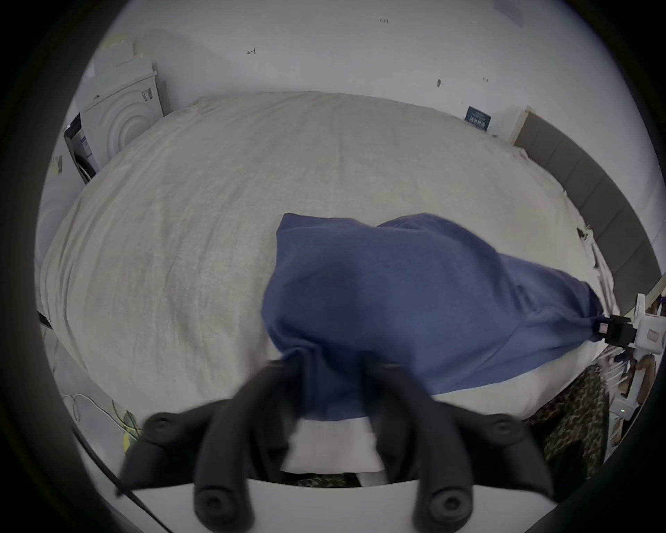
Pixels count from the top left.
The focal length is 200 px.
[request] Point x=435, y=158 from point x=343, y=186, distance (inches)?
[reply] 9.0
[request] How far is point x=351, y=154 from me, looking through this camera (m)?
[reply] 0.267
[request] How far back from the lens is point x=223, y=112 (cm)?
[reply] 42.3
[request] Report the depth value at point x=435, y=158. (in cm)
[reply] 30.6
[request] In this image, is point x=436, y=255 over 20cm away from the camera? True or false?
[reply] False
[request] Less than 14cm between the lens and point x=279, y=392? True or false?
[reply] True
